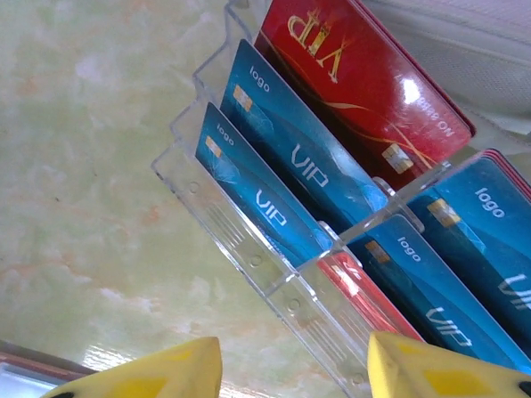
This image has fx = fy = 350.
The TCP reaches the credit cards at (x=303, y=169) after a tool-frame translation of 0.5 cm right, 2.6 cm up and 7.9 cm forward.
